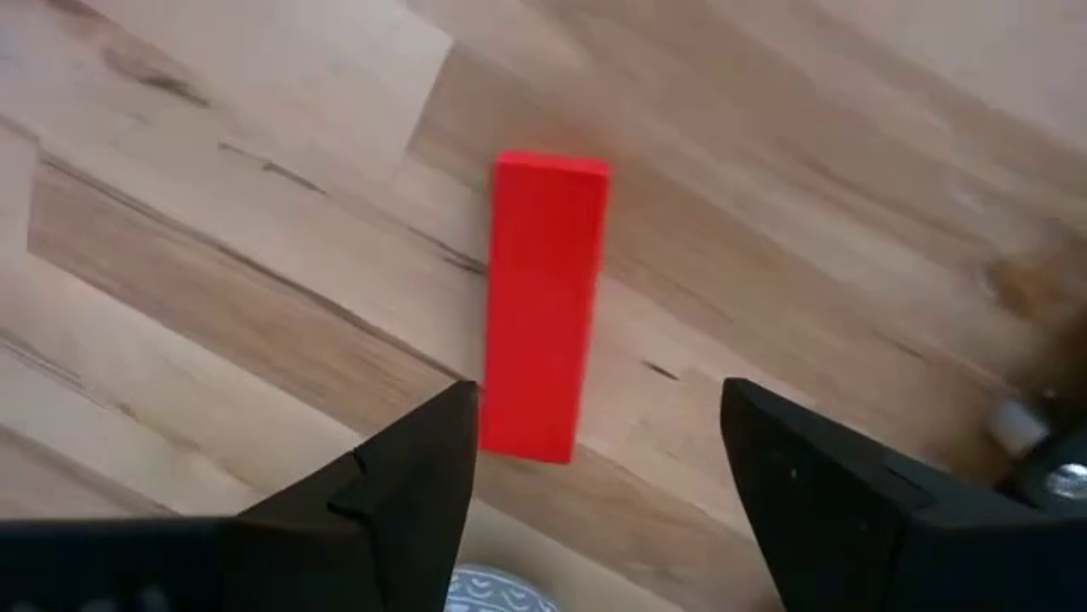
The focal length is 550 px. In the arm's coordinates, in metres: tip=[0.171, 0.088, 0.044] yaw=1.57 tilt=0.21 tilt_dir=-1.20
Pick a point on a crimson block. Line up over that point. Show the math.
Crimson block: pixel (542, 306)
Where the gripper would land: (629, 285)
Gap right in the picture ≈ -0.022 m
Gap up in the picture ≈ 0.000 m
Picture right, in the arm's axes = (cos(yaw), sin(yaw)) = (cos(1.57), sin(1.57)) = (0.001, 1.000)
Picture up, in the arm's axes = (-sin(yaw), cos(yaw)) = (-1.000, 0.001)
Move = gap right · picture right + gap up · picture up = -0.022 · (0.001, 1.000) + 0.000 · (-1.000, 0.001) = (0.000, -0.022) m
Goal = tip + move = (0.171, 0.088) + (0.000, -0.022) = (0.171, 0.066) m
Distance to move = √(0.000² + (-0.022)²) = 0.022 m
Lined up before moving (within 0.02 m)? 0.022 ≥ 0.02, so no
